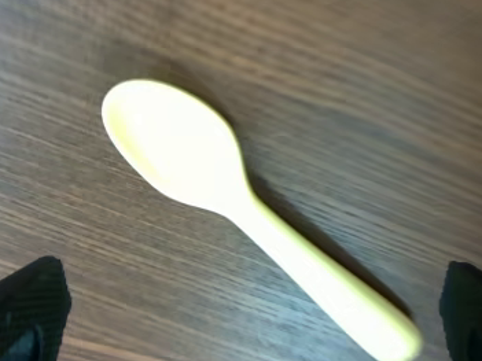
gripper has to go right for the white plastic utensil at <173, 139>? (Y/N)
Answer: N
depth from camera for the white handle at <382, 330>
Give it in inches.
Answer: 7.0 inches
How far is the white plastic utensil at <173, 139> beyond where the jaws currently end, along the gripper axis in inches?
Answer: 2.3 inches
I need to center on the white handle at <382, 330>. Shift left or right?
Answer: right
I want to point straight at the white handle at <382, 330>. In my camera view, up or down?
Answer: down
